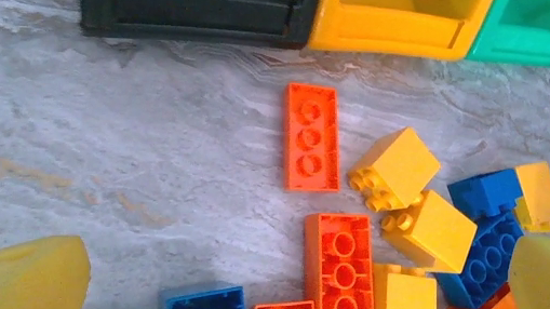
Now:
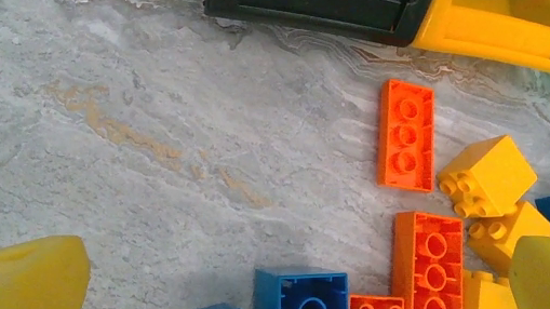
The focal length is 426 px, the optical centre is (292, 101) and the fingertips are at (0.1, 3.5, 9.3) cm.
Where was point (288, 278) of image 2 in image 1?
[178, 300]
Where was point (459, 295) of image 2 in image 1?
[370, 290]
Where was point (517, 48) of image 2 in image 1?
[413, 40]
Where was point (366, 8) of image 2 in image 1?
[254, 14]
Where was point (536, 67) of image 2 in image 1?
[436, 57]
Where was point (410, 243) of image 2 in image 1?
[316, 245]
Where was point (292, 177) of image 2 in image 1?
[194, 192]
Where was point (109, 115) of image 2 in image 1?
out of view
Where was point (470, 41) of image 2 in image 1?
[366, 38]
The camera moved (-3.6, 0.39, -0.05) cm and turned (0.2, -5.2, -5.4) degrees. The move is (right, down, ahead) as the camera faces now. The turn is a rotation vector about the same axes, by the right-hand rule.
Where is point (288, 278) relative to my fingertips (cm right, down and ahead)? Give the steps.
Same point in image 1: (178, 300)
Lens distortion: small
With the camera's turn undone = (178, 300) rotated by (-0.2, 5.2, 5.4) degrees = (201, 288)
Disparity in x = 201 − 288 = -87 px
Pixels from centre = 201 − 292 = -91 px
Depth = (focal length × move right − pixels from centre × move ahead) ÷ disparity = (426 × (-3.6) − (-91) × (-0.05)) ÷ (-87) = (-1533.6 − 4.55) ÷ (-87) = -1538.15 ÷ (-87) = 17.7 cm
Right of the camera = (x − centre x) × depth ÷ focal length = (288 − 292) × 17.7 ÷ 426 = -0.2 cm
Down from the camera = (y − centre y) × depth ÷ focal length = (278 − 101) × 17.7 ÷ 426 = 7.4 cm
From the fingertips = (right, down, depth) − fingertips = (-0.2, 7.4, 17.7) − (0.1, 3.5, 9.3) = (-0.3, 3.9, 8.4) cm
Would closing now pinch that exact spot? no
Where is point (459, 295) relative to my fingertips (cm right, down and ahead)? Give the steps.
Same point in image 1: (370, 290)
Lens distortion: small
With the camera's turn undone = (370, 290) rotated by (-0.2, 5.2, 5.4) degrees = (392, 304)
Disparity in x = 392 − 459 = -67 px
Pixels from centre = 392 − 292 = 100 px
Depth = (focal length × move right − pixels from centre × move ahead) ÷ disparity = (426 × (-3.6) − 100 × (-0.05)) ÷ (-67) = (-1533.6 − (-5)) ÷ (-67) = -1528.6 ÷ (-67) = 22.8 cm
Right of the camera ≈ 9.0 cm
Down from the camera ≈ 10.5 cm
From the fingertips = (right, down, depth) − fingertips = (9.0, 10.5, 22.8) − (0.1, 3.5, 9.3) = (8.9, 7.0, 13.5) cm
Would closing now pinch that exact spot? no
